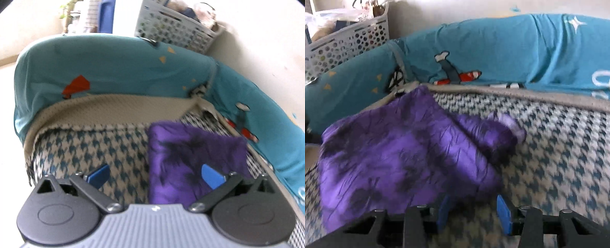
How far is the bunched sleeve at pixel [507, 129] from where the picture was taken? Round it. Say it as you would aloud. twenty-five centimetres
How far is the surface at [389, 198] from where the picture was taken? Round it. Say it as you would aloud. eighteen centimetres
How far is the white perforated basket at pixel [342, 45] from where the picture was taken? Round it. Say it as you would aloud. forty-nine centimetres
How far is the surface at [365, 88] from where the picture was taken? Round it. Say it as you would aloud. forty-nine centimetres
How far is the surface at [425, 172] from where the picture was taken? Round it. Say it as you would aloud. twenty-one centimetres
How far is the garment at pixel [394, 159] from where the picture was taken? Round it. Say it as you would aloud. twenty-four centimetres
What's the distance to the surface at [475, 85] from the camera position? Round it. Say it as you would aloud. forty-six centimetres
